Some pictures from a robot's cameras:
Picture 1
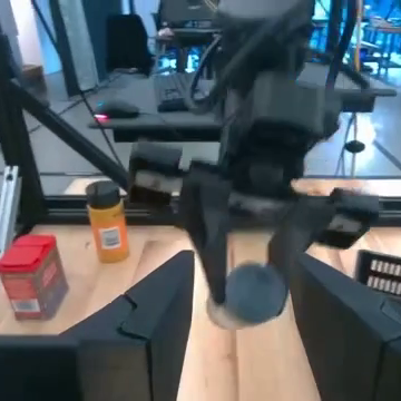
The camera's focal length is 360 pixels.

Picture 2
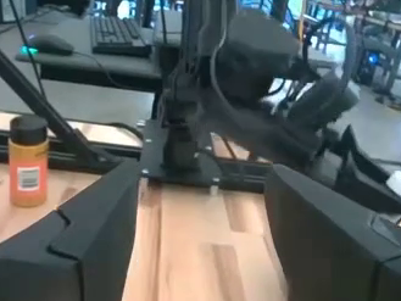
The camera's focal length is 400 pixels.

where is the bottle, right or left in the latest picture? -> Left.
